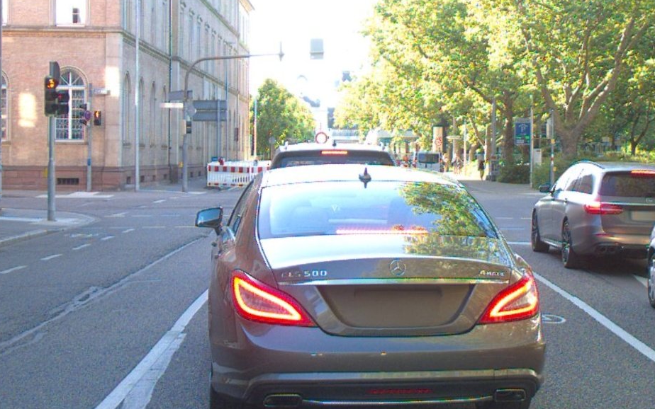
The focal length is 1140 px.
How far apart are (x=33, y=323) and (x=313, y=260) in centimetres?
583

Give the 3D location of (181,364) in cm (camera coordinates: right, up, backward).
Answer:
(-107, -112, -854)

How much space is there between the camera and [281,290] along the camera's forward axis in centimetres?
569

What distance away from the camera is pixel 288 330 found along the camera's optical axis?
224 inches

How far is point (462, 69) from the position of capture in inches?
2741

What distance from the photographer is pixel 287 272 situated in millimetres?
5588

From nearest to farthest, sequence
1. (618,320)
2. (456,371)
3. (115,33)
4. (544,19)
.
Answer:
(456,371), (618,320), (115,33), (544,19)

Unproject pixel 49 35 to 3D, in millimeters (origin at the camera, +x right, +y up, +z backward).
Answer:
(-10671, 6211, -44295)

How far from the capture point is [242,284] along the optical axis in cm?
591

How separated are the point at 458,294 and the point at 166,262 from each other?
11564 mm

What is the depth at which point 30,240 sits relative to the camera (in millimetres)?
21922

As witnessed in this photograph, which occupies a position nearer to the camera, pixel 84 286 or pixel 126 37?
pixel 84 286

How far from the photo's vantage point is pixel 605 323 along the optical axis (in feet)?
34.8

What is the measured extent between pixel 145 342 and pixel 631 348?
3980 mm

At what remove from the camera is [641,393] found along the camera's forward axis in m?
7.49

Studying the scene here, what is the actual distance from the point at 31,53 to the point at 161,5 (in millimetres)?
10545

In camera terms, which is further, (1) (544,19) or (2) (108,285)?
(1) (544,19)

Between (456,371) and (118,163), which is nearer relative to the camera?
(456,371)

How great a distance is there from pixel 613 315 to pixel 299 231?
5.95 metres

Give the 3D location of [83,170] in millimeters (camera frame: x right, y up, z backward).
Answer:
(-9392, 1253, -44504)

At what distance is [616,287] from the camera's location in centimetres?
1357

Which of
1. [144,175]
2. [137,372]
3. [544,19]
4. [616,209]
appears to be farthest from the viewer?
[544,19]

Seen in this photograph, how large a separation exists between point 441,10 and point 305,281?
61563 millimetres
